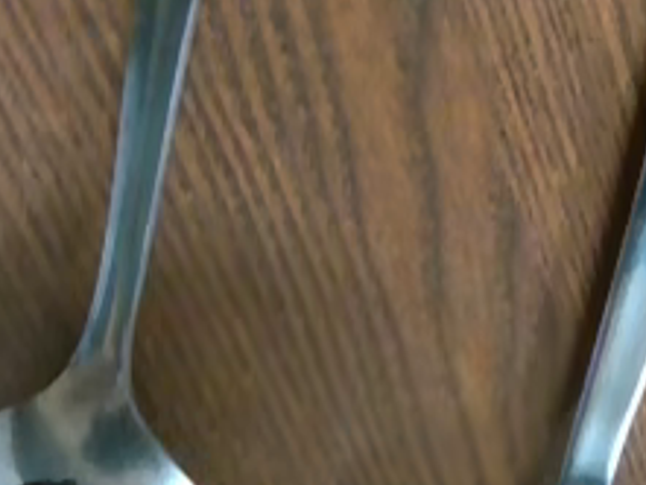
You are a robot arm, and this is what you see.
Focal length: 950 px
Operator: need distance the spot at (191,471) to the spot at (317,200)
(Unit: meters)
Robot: Approximately 0.051 meters
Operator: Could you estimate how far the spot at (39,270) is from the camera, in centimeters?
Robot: Approximately 14.6 centimeters
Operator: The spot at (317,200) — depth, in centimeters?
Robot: Approximately 13.2 centimeters
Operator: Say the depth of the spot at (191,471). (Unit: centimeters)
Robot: Approximately 15.6 centimeters
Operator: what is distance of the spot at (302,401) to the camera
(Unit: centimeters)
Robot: Approximately 14.6 centimeters
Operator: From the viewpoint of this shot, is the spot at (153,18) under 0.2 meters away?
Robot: Yes
